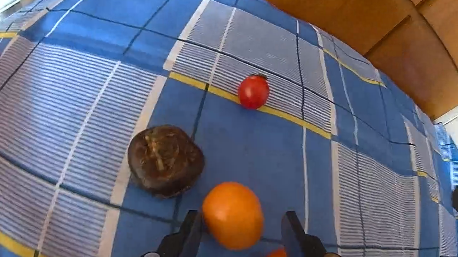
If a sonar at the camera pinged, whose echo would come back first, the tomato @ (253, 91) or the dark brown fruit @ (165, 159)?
The dark brown fruit.

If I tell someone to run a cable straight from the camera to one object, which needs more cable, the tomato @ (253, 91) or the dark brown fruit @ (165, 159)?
The tomato.

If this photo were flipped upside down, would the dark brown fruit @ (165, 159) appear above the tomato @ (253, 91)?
Yes.

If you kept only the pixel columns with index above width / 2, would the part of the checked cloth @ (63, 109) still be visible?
No.

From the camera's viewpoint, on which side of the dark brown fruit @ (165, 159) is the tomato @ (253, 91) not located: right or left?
Left.

